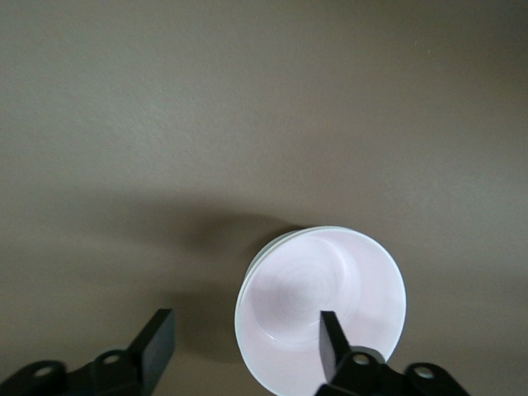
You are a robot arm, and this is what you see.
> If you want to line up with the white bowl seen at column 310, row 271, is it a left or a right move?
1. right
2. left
1
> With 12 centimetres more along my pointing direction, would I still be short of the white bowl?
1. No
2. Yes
1
